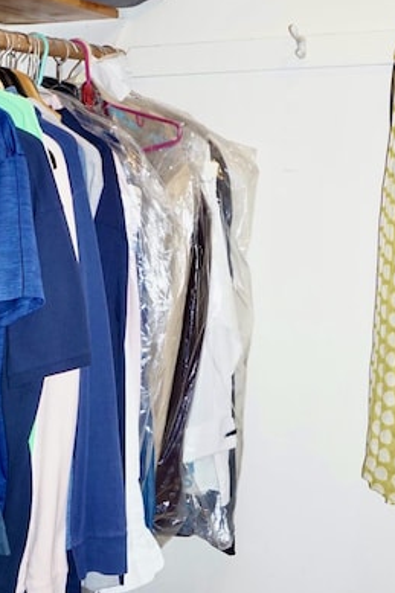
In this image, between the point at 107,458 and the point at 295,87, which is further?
the point at 295,87

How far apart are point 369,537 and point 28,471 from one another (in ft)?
3.10

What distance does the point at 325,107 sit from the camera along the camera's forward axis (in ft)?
6.99

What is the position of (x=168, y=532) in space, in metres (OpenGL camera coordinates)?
(-0.06, -0.49, -2.01)

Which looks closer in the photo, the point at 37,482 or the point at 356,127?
the point at 37,482

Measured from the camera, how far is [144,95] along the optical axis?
91.3 inches

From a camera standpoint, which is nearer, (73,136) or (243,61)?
(73,136)

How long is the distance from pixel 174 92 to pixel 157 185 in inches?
18.5

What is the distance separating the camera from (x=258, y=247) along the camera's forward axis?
2.22 meters

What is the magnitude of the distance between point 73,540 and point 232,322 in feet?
2.02

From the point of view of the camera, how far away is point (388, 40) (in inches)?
80.7

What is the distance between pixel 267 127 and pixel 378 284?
0.46 meters

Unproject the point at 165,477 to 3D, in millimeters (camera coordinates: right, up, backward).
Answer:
(-66, -370, -1961)

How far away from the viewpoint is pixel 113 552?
1632 millimetres

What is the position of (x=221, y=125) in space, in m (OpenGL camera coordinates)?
(0.06, 0.39, -2.24)

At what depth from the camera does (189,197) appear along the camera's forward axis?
6.34ft

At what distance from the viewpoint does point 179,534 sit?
6.69 feet

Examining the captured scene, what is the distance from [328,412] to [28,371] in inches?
35.2

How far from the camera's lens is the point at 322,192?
2.15 meters

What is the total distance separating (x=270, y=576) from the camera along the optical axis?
7.33 ft

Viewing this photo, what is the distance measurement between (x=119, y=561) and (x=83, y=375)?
0.33 m
